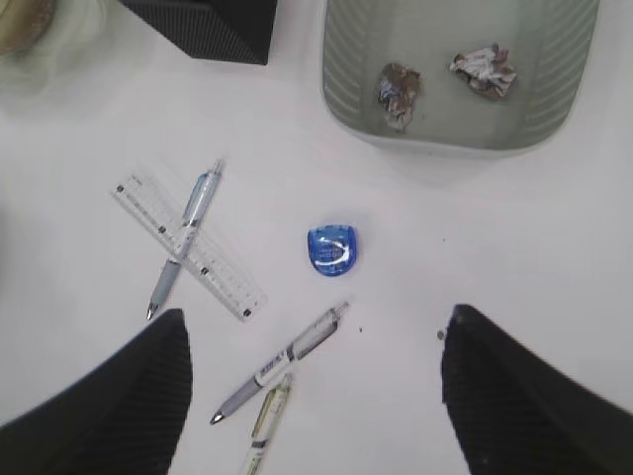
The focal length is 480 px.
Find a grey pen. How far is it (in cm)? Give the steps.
Position in the image: (326, 326)
Edge pixels: (212, 423), (348, 306)
Span in pixels = √((348 − 212)² + (423 − 306)²) = 179 px
Physical span ≈ 14.7 cm
Depth = focal length × physical span / span in pixels = 480 × 14.7 / 179 = 39.4 cm
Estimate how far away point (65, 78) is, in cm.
45.1
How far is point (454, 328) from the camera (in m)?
0.108
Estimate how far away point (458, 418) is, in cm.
10.9
